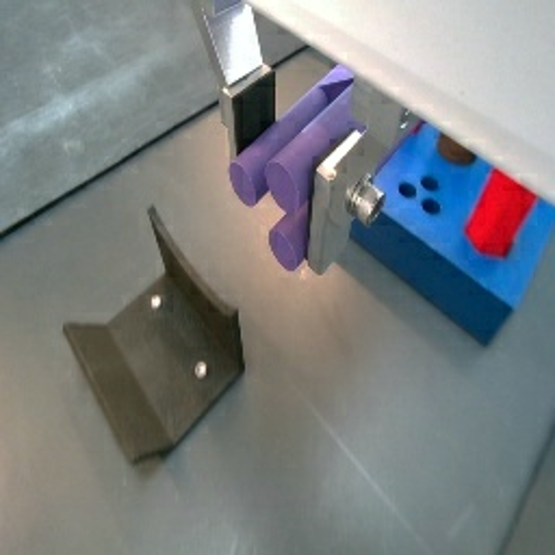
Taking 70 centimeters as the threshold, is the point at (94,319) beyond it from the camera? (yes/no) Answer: No
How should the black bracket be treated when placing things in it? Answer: Lower them in gently, between its raised sides.
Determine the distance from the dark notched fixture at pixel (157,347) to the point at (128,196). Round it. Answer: ~18 centimeters
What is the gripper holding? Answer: It is holding three joined purple cylinders between its jaws.
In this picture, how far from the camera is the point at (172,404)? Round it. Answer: ~29 centimeters
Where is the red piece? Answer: On the blue block.
